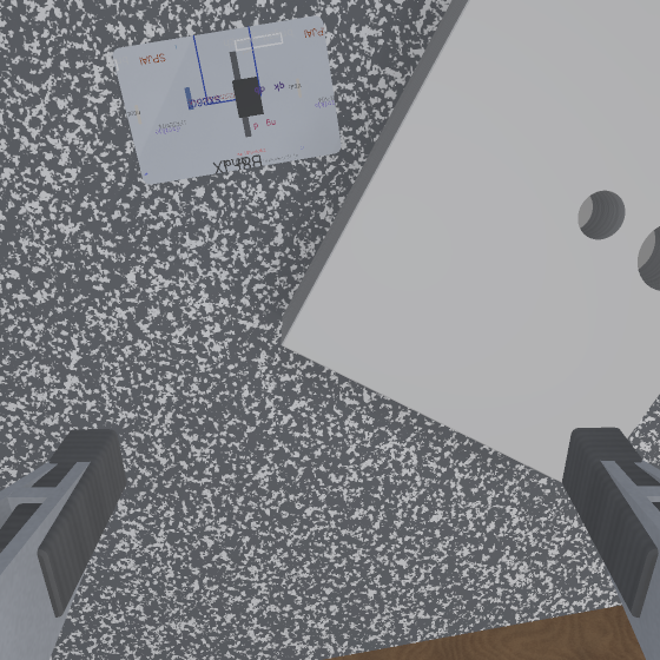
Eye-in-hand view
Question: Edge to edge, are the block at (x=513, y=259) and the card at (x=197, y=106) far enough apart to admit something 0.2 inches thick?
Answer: Yes

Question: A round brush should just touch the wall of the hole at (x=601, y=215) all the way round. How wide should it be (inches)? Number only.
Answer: 0.7

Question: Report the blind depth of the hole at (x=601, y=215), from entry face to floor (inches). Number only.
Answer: 1.0

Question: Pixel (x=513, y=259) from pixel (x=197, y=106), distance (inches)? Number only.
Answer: 5.6

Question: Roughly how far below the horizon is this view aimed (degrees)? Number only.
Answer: 73

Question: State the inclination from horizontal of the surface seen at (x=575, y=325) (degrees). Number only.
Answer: 0

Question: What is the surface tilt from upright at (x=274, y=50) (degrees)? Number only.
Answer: 90

